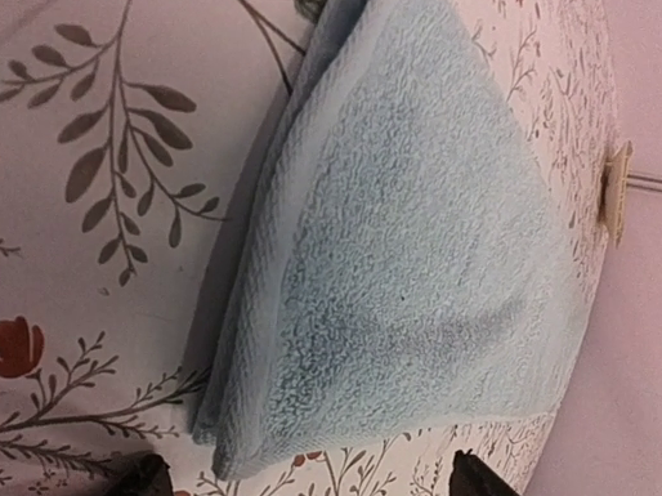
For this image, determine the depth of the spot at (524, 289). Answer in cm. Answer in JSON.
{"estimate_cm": 26.8}
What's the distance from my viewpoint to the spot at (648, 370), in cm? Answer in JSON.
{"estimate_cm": 66.4}
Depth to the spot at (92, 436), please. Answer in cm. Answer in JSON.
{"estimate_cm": 7.7}
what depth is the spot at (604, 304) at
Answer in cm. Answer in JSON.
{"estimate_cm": 76.2}
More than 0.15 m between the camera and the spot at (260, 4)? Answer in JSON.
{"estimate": false}
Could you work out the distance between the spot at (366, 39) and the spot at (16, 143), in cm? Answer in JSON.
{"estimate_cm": 9.1}
